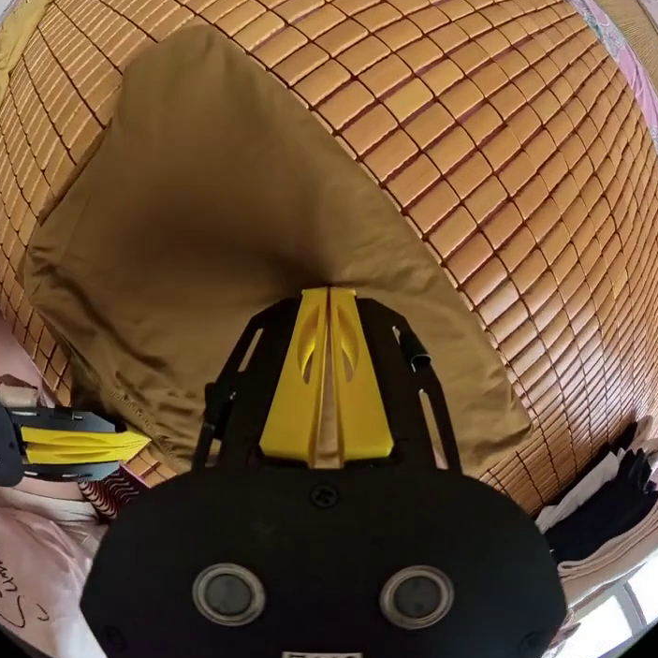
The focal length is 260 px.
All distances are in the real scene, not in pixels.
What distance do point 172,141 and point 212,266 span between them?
95 millimetres

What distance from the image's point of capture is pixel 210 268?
168mm

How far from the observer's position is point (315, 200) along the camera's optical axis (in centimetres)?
16.0

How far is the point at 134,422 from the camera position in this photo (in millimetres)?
209

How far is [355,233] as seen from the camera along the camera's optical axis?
0.557 ft

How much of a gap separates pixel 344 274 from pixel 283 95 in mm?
130

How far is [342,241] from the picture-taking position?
0.171m

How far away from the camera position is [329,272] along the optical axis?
0.176 metres

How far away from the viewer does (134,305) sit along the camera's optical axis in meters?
0.175

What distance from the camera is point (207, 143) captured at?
0.135 meters

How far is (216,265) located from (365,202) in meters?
0.112

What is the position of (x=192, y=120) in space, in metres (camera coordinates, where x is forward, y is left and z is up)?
(0.125, 0.094, 0.136)

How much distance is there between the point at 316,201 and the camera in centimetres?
16.0

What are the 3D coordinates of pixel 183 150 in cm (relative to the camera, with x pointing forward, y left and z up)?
(13.4, 10.0, 11.7)

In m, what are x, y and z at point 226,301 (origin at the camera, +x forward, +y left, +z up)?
(0.176, 0.072, 0.018)
